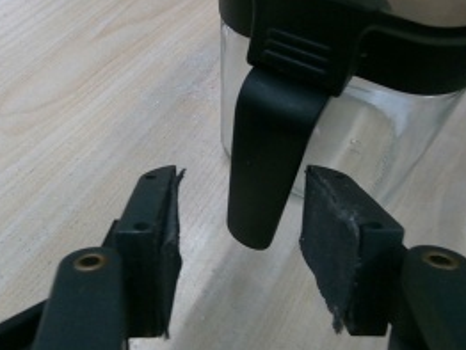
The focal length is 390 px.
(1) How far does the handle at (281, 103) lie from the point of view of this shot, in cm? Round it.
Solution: About 9 cm.
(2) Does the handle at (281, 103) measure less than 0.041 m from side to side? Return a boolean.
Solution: True
